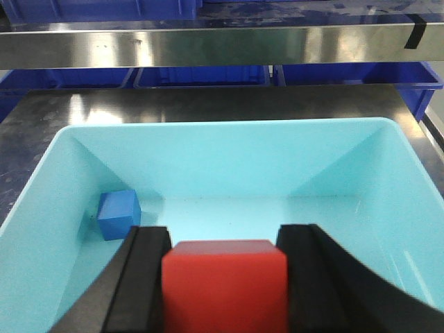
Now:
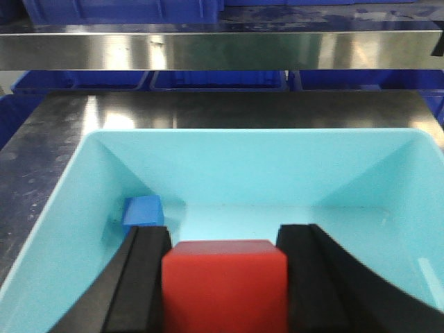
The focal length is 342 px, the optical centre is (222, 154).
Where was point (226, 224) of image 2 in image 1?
[204, 217]
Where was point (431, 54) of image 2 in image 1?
[404, 47]
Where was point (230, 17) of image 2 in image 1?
[209, 14]
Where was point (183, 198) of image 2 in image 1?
[161, 192]
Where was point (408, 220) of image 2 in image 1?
[380, 207]
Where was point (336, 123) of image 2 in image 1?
[314, 117]
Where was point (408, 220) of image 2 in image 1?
[379, 207]
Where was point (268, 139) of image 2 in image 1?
[241, 132]
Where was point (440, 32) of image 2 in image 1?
[413, 25]
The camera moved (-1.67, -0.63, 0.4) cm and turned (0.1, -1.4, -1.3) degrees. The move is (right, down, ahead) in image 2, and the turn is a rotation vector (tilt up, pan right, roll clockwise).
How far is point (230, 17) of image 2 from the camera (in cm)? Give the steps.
In image 1: (209, 14)
Lens distortion: small
Without the rotation = (209, 14) rotated by (-0.1, 1.4, 1.3) degrees = (221, 15)
Disparity in x = 221 - 230 = -9 px, too small to triangulate
Depth by eye ≈ 55.5 cm
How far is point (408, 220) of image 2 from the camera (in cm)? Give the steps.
In image 1: (380, 207)
Lens distortion: small
Without the rotation = (380, 207) rotated by (-0.1, 1.4, 1.3) degrees = (389, 212)
Disparity in x = 389 - 408 = -19 px
Pixels from centre = 389 - 222 = 167 px
Depth = (focal length · move right - pixels from centre · move ahead) / disparity = (342 · (-1.67) - 167 · 0.4) / (-19) = (-571.14 - 66.8) / (-19) = -637.94 / (-19) = 33.6 cm
